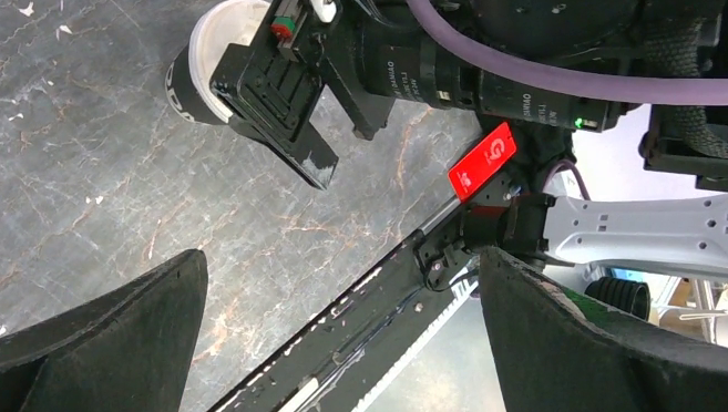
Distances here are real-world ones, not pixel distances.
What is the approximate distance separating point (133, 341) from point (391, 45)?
14.9 cm

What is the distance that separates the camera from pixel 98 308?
0.095 meters

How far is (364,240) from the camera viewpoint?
0.537m

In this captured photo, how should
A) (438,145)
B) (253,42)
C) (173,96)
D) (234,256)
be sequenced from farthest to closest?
(438,145), (234,256), (173,96), (253,42)

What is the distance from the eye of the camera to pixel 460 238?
2.050 feet

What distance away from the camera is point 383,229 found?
55.6cm

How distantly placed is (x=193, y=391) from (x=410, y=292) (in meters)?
0.272

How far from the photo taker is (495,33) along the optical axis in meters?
0.151

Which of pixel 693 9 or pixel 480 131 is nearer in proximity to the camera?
pixel 693 9

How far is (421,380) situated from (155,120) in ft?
1.419

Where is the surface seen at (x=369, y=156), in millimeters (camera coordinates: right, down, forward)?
(6, -56, 538)

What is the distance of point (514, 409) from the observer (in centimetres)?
11.9

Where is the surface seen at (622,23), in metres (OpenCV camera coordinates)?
(0.074, -0.052, 0.138)

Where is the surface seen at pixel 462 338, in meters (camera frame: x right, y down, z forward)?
(0.131, 0.177, 0.650)

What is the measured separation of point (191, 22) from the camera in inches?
15.89

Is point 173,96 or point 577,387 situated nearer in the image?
point 577,387

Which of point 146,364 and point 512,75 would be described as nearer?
point 146,364

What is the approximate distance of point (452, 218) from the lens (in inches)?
24.44

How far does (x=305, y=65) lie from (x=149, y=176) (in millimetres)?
238

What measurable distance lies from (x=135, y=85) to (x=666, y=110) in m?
0.363

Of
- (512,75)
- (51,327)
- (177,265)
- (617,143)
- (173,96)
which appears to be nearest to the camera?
(51,327)

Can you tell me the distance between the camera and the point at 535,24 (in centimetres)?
13.6

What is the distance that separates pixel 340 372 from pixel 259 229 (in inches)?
7.28
